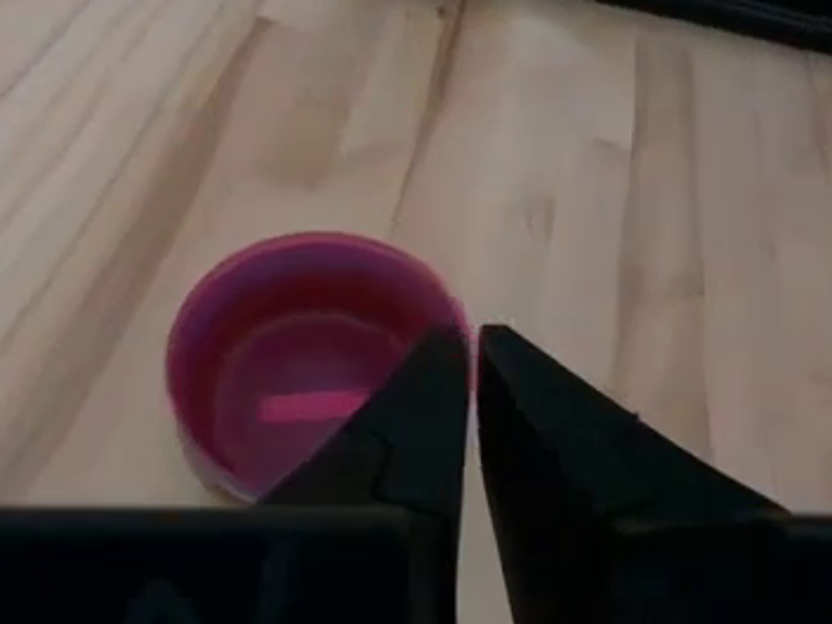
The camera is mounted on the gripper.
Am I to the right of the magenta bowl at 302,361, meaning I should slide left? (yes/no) yes
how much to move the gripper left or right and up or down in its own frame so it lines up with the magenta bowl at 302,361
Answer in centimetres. 5.9 left, then 11.0 down
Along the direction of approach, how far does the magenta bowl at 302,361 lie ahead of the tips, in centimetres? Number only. 19.9
